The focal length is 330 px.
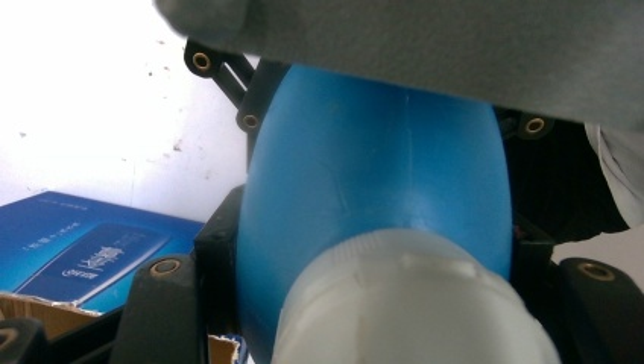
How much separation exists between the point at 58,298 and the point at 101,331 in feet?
0.65

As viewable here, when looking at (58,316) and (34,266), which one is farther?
(58,316)

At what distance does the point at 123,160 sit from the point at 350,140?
1.157 feet

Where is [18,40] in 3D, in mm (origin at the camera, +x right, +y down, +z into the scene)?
(-290, -136, 314)

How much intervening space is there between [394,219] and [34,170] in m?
0.43

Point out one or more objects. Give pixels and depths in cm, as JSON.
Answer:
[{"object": "carton", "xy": [82, 246], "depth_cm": 26.8}, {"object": "bottle", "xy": [380, 175], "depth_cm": 6.5}]

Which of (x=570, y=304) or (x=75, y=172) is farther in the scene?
(x=75, y=172)

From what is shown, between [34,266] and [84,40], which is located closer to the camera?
[34,266]

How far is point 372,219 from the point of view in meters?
0.06

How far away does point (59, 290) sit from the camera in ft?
0.71

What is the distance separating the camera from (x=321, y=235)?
0.07 metres

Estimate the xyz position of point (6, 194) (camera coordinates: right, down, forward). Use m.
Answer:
(-0.339, 0.013, 0.352)

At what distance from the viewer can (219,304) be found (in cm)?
7.8

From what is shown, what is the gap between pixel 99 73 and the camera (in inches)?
12.71

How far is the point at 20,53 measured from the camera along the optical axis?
0.32m

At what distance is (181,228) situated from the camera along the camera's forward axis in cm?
34.0

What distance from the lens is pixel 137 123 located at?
336 millimetres
